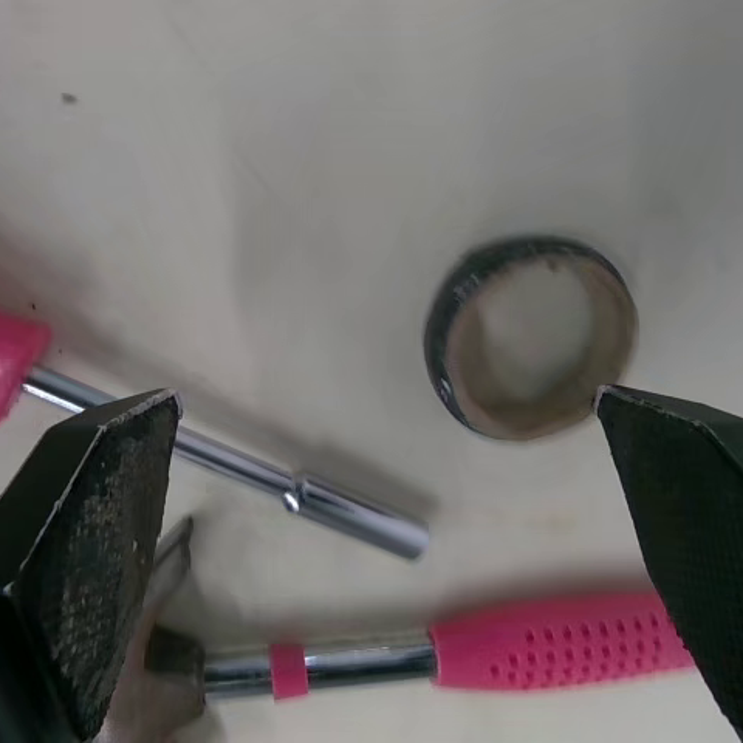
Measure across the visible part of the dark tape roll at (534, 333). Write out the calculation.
Physical span ≈ 4.3 cm
Endpoints: (427, 369), (631, 301)
Apparent span = sqrt((631 - 427)^2 + (369 - 301)^2) = 215 px
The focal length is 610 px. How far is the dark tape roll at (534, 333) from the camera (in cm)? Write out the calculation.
Distance = focal length * physical span / apparent span = 610 * 4.3 / 215 = 12.2 cm
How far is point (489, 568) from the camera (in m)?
0.14
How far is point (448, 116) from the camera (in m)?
0.11
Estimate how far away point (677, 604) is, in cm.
7.9
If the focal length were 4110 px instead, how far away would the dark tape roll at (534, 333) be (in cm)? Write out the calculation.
Distance = focal length * physical span / apparent span = 4110 * 4.3 / 215 = 82.2 cm
